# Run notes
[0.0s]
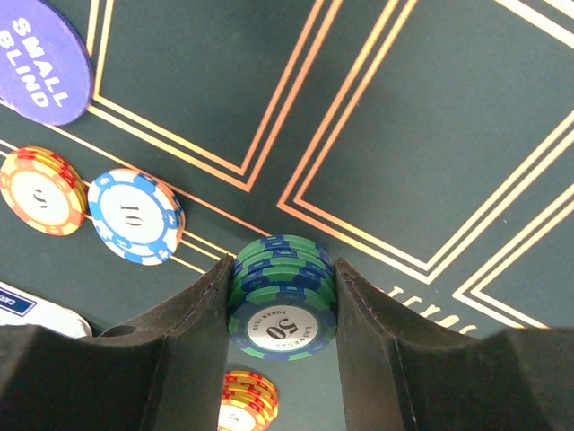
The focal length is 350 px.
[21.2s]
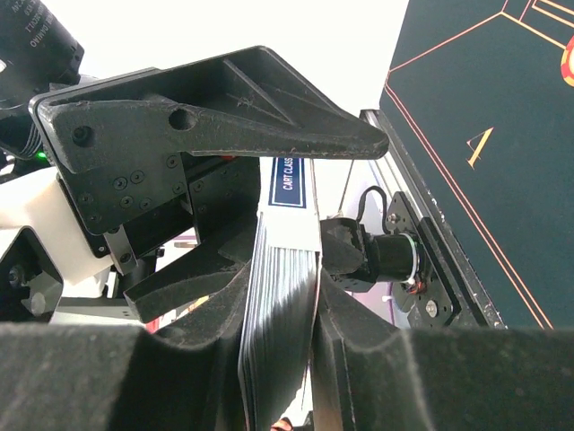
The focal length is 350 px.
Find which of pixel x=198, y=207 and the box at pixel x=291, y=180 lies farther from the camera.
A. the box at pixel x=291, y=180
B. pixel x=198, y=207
B
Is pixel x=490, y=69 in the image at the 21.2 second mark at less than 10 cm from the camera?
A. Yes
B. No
B
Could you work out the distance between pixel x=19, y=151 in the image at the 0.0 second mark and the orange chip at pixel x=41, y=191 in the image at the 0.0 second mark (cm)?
2.0 cm
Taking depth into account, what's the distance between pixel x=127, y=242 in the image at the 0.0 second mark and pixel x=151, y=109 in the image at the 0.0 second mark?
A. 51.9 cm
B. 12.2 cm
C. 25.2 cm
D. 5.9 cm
D
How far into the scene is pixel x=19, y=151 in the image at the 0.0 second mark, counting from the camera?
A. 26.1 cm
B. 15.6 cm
B
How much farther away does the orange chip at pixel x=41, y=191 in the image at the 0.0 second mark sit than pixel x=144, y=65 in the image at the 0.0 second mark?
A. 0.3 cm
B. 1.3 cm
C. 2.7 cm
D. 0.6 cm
C
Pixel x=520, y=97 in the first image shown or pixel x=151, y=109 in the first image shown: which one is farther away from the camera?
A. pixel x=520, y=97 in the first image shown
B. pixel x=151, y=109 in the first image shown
B
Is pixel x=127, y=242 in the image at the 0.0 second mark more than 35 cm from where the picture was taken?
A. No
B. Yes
A
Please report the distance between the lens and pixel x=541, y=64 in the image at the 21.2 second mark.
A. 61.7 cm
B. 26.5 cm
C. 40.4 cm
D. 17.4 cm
B
